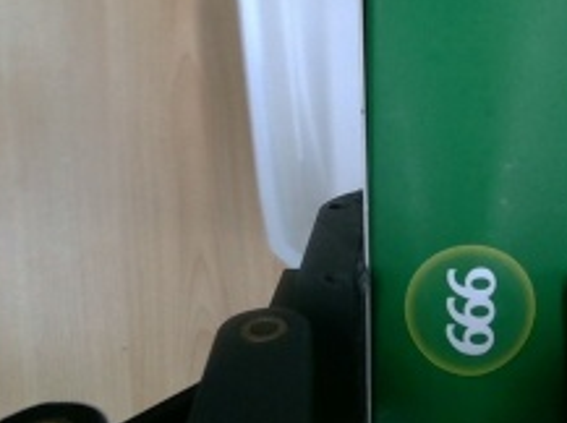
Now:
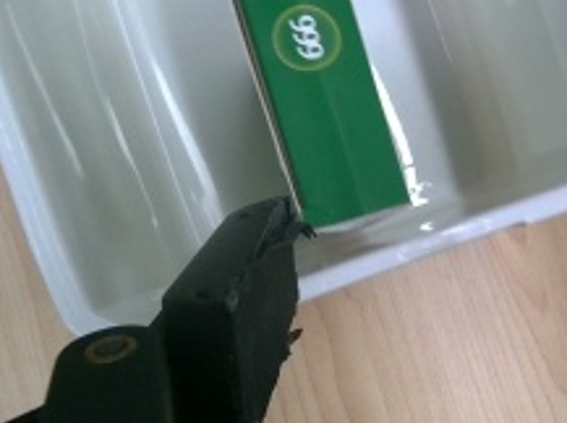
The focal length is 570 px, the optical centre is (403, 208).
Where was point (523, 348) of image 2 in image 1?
hidden
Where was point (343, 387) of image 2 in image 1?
hidden
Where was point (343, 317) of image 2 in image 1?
hidden
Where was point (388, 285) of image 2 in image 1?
hidden
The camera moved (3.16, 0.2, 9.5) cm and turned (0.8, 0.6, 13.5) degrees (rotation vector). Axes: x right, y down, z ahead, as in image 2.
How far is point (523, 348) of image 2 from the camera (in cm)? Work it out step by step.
Match in image 1: hidden, so can't triangulate
Depth by eye ≈ 29.2 cm
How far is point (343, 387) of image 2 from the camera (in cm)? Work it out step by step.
Match in image 1: hidden, so can't triangulate
Depth by eye ≈ 27.7 cm
